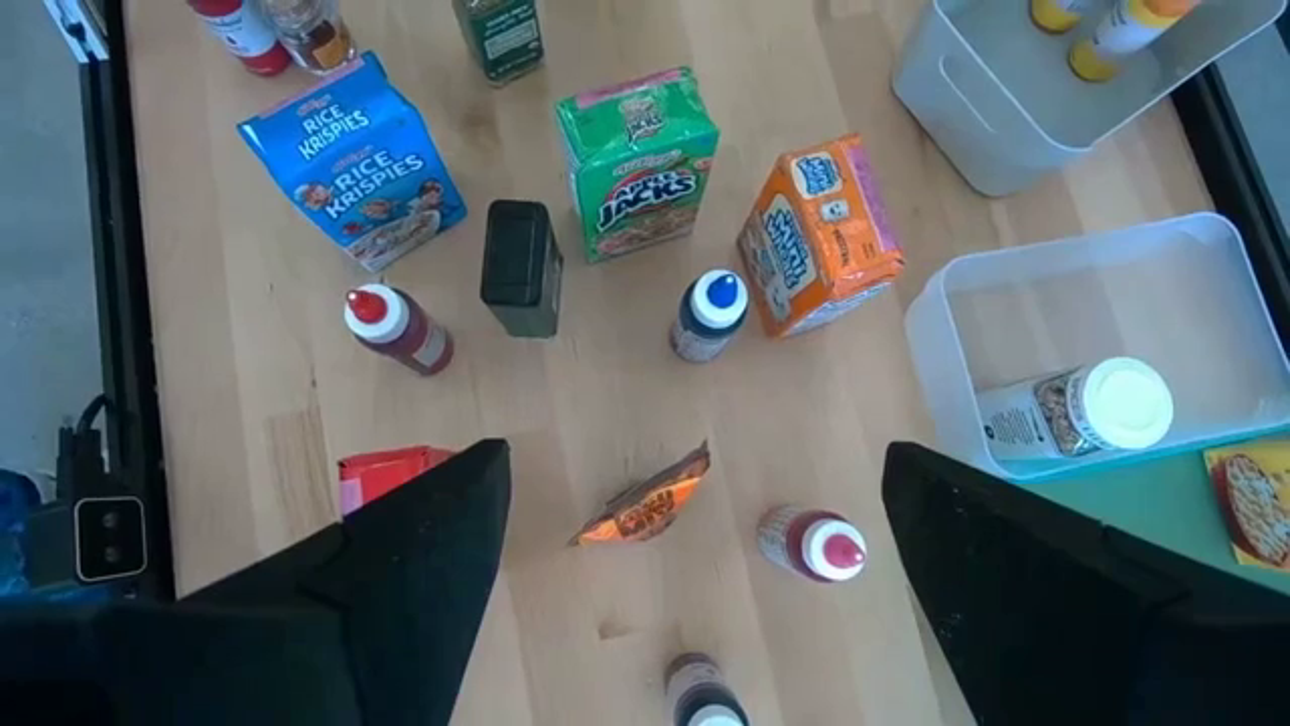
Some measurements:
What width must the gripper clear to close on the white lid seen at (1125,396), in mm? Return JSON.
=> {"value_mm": 43}
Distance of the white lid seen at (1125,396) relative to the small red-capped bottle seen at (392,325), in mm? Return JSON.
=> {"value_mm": 355}
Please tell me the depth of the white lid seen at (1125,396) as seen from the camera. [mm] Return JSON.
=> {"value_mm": 312}
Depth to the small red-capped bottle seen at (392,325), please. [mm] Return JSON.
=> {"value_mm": 318}
